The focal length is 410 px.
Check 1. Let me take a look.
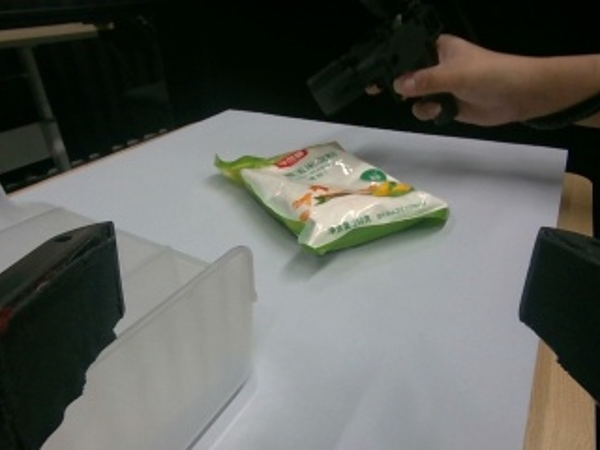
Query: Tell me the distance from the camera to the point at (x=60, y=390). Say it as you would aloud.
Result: seven centimetres
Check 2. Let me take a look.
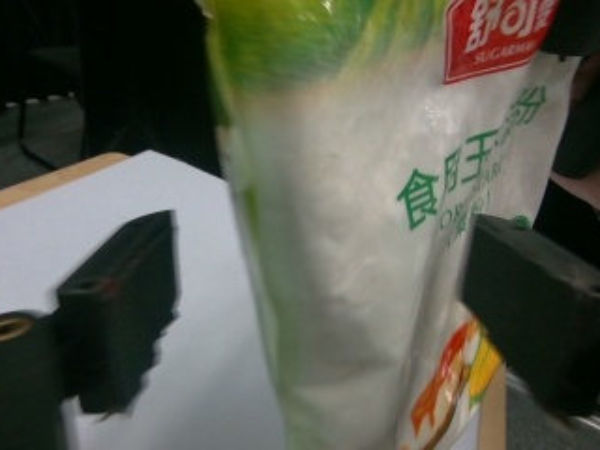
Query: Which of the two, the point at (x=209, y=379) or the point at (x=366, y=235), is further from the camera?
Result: the point at (x=209, y=379)
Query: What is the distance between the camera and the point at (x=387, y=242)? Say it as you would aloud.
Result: eight centimetres
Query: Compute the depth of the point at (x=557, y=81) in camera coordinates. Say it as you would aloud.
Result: eleven centimetres
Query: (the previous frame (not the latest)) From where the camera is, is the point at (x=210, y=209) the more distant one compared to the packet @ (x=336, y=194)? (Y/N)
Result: Y
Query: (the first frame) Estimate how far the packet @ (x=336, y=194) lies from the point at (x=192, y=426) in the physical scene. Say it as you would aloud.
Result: twenty-one centimetres
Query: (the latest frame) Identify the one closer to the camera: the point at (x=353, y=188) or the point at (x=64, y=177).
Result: the point at (x=353, y=188)
